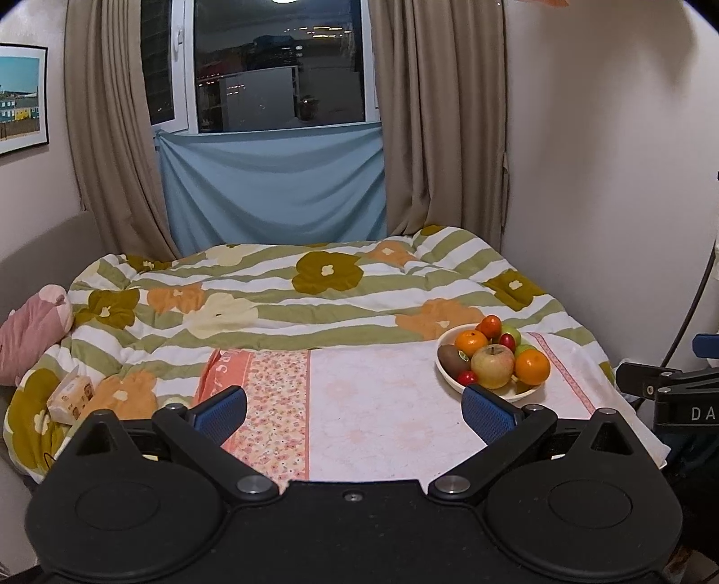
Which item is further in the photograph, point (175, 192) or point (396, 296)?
point (175, 192)

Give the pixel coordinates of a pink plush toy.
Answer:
[30, 332]

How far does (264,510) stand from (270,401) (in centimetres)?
47.7

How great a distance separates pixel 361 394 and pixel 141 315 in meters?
0.894

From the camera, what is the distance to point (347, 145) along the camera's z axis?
1530 mm

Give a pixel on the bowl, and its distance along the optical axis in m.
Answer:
[524, 393], 0.448 m

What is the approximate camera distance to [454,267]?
1.313 meters

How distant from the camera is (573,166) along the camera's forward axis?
1.006 metres

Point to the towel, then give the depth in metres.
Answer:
(381, 404), 0.495 metres

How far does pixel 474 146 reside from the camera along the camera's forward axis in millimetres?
1406

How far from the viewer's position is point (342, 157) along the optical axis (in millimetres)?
1558

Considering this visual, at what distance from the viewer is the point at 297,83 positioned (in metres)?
1.371

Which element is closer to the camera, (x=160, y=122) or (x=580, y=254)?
(x=580, y=254)

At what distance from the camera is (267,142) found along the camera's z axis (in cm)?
145.7

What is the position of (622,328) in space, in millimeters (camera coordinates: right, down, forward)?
(937, 57, 895)

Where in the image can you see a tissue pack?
(71,397)

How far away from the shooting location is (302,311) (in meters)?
1.046

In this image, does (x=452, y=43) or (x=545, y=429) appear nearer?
(x=545, y=429)

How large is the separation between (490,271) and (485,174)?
616 mm

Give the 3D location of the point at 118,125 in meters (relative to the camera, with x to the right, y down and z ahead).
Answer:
(-1.070, -0.850, 1.065)

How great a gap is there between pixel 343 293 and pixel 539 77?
126.8 cm
